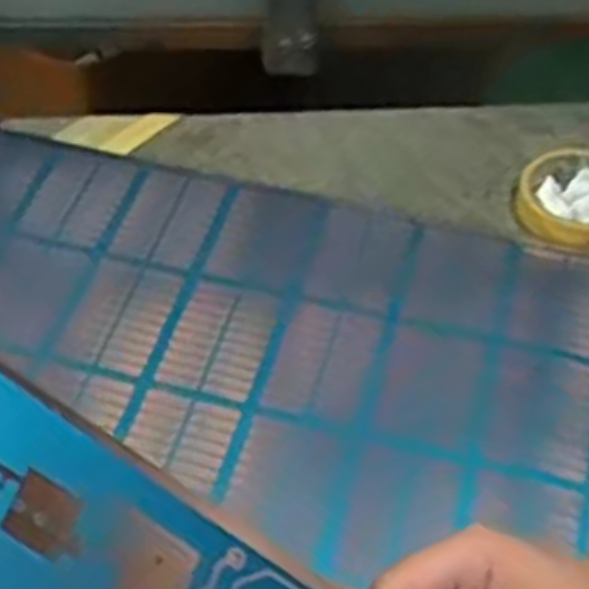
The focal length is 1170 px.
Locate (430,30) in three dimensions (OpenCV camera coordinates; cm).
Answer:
(11.2, -21.7, 98.3)

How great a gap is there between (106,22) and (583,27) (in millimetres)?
400

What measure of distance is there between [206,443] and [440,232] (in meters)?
0.262

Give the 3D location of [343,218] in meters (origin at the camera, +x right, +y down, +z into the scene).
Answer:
(0.037, -0.057, 0.894)

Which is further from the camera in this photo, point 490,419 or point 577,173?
point 577,173

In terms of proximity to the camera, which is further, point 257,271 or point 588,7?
point 588,7

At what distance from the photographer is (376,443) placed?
0.729 meters

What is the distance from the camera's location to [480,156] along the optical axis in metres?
0.934

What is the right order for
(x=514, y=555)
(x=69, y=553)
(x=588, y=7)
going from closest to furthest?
(x=69, y=553) < (x=514, y=555) < (x=588, y=7)

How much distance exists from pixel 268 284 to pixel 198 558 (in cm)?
46.1

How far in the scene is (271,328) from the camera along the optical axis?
2.607 ft

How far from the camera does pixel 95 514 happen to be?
345mm

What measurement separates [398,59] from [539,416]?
394 mm

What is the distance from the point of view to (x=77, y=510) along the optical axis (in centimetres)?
34.2

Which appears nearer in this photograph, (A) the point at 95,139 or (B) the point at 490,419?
(B) the point at 490,419

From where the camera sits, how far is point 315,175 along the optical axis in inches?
35.41

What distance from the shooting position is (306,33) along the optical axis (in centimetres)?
90.2

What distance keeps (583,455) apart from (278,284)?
0.234 m

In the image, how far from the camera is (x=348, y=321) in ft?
2.609

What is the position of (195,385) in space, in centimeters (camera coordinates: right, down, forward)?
(-6.4, 5.9, 74.6)

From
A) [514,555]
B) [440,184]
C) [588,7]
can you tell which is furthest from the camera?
[588,7]

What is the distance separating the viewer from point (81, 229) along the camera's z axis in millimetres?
834

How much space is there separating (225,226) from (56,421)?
18.98 inches
